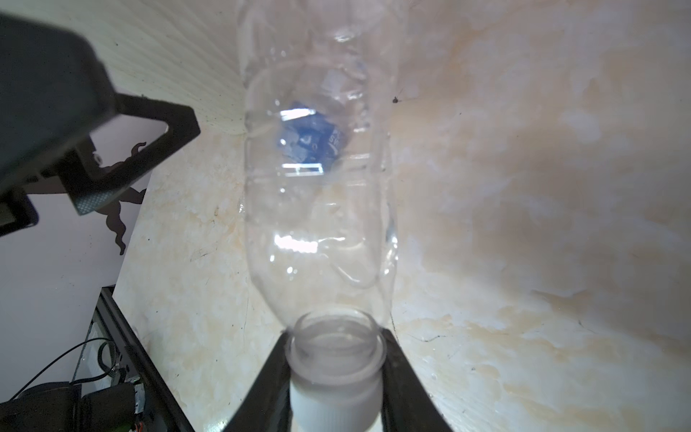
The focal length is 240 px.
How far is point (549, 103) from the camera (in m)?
0.17
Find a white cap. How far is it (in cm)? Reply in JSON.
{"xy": [329, 408], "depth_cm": 7.0}
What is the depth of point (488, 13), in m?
0.21
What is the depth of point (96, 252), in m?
0.54
